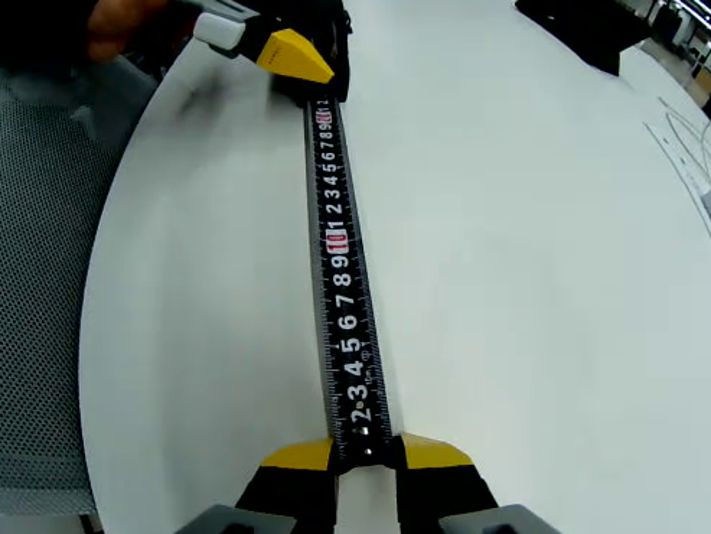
(1) If I'm looking through this camera, how far away is the spot at pixel (257, 149)? Use mm. Number only.
Solution: 192
(2) Estimate the camera's range to the blade seen at (343, 287). Use mm. Number only.
Solution: 134
(3) Which is the more faraway one, the spot at pixel (214, 380) or the spot at pixel (137, 290)?
Solution: spot at pixel (137, 290)
(4) In three-dimensional space, how far apart are the case seen at (319, 41) and the blade seen at (343, 287)? Use mm. Number only.
Solution: 161
